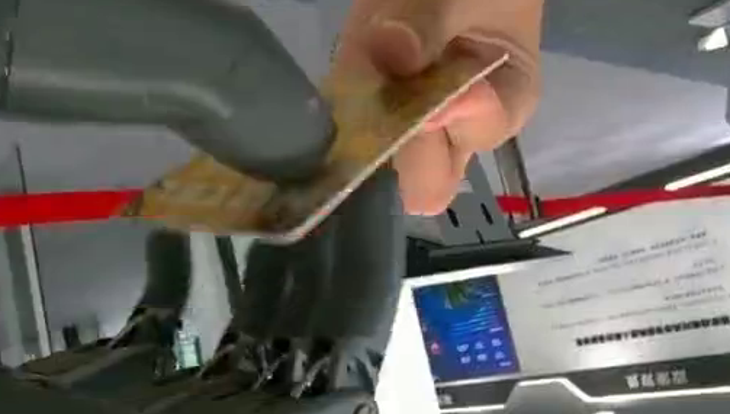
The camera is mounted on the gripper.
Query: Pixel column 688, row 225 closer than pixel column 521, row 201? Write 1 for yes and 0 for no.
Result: 0
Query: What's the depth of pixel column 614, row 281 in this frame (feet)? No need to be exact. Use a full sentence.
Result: The picture puts pixel column 614, row 281 at a depth of 22 feet.
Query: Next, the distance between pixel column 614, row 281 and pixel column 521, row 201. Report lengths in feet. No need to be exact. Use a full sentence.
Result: Pixel column 521, row 201 lies at a distance from pixel column 614, row 281 of about 18 feet.
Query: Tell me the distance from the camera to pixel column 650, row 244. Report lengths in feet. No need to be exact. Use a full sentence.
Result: Seen from the camera, pixel column 650, row 244 lies at a depth of 22 feet.
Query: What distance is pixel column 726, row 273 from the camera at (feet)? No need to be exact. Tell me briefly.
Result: Pixel column 726, row 273 sits 21 feet from the camera.
